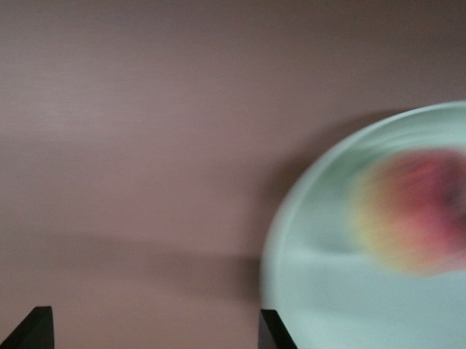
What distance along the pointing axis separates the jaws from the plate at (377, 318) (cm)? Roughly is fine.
8

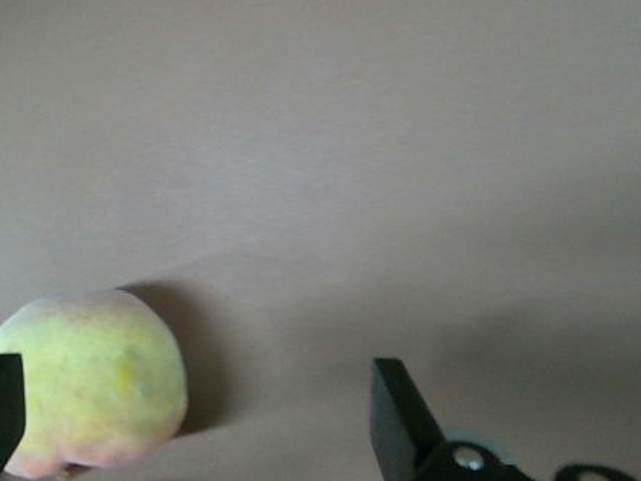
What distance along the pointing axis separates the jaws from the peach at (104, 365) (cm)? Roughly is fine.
5

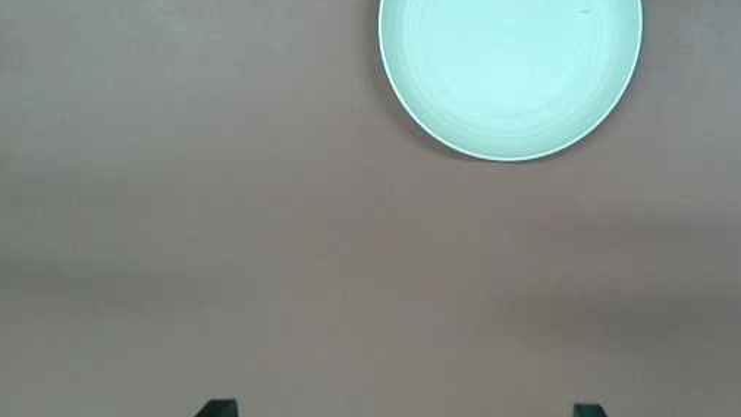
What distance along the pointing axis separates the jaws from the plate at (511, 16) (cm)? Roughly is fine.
36

